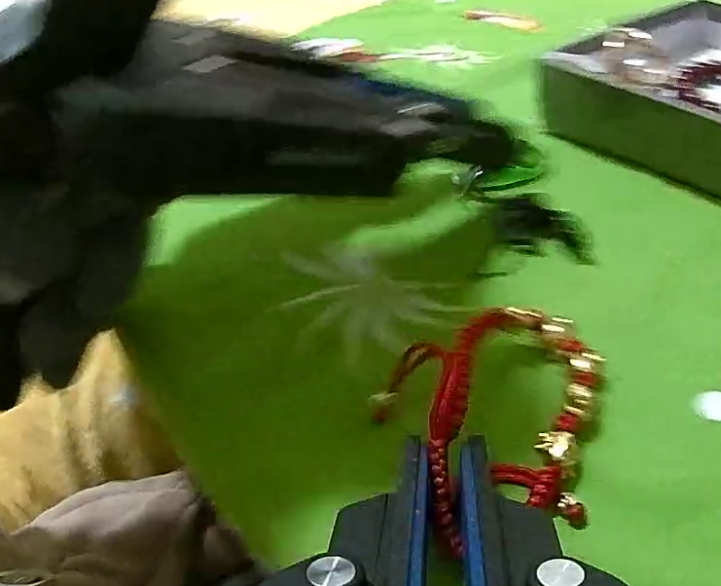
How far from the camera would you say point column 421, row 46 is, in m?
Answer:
0.355 metres
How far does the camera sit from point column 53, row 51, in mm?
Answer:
107 millimetres
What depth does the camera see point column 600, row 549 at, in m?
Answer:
0.108 metres
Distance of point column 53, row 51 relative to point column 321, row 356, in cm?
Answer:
10.6 centimetres
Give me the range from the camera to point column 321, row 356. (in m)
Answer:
0.167 metres
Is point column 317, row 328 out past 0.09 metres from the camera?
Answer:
yes
